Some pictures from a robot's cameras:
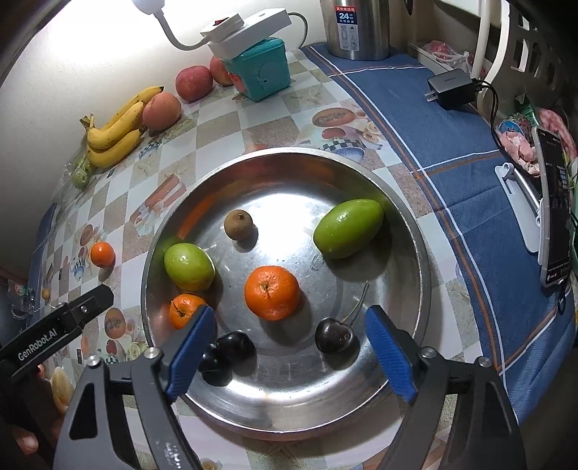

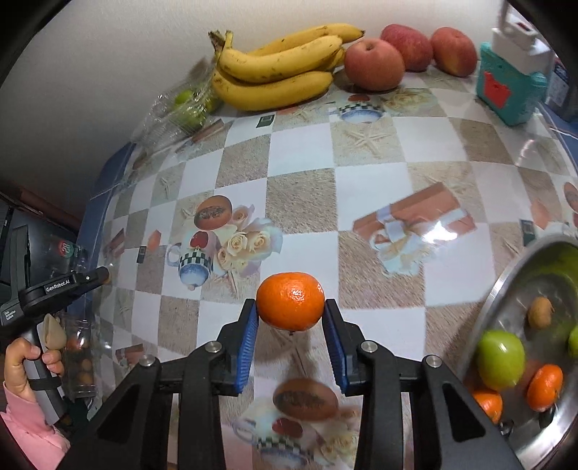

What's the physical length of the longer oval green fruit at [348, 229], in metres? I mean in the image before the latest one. 0.056
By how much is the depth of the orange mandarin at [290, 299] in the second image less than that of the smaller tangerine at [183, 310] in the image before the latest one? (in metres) 0.048
